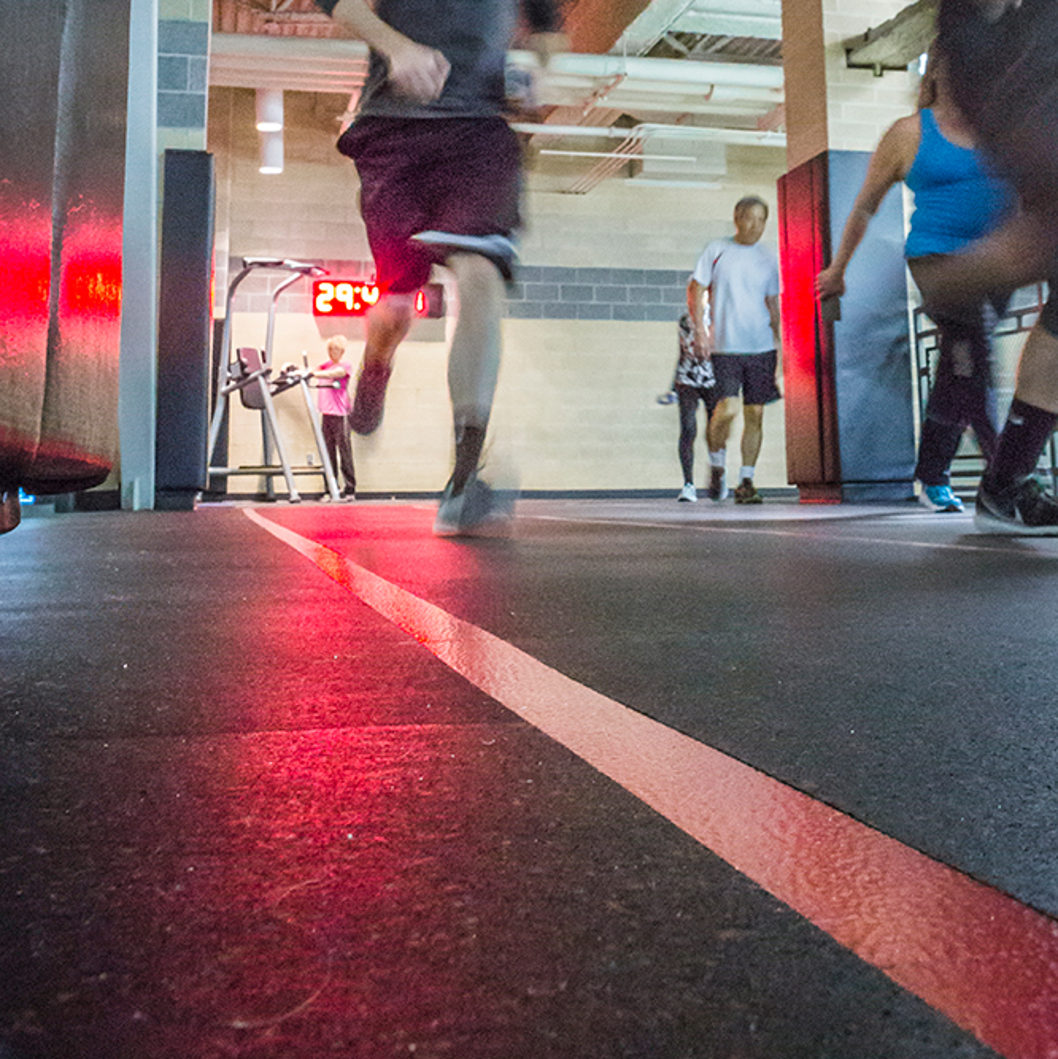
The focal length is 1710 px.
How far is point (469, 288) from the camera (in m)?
3.412
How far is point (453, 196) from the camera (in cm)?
342.4
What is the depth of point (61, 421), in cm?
250.3
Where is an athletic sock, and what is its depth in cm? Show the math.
Position in the image: (466, 454)
Opposite edges: (455, 492), (474, 427)
Apparent size = √((474 - 455)² + (492 - 427)²) = 68 px
True size ≈ 13.5 cm
Distance from the camera = focal length · true size / apparent size = 1710 · 13.5 / 68 = 339.5 cm
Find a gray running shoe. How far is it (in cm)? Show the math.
Position in the image: (471, 510)
Opposite edges: (434, 519), (510, 499)
Apparent size = √((510 - 434)² + (519 - 499)²) = 79 px
True size ≈ 16.0 cm
Distance from the camera = focal length · true size / apparent size = 1710 · 16.0 / 79 = 346.3 cm
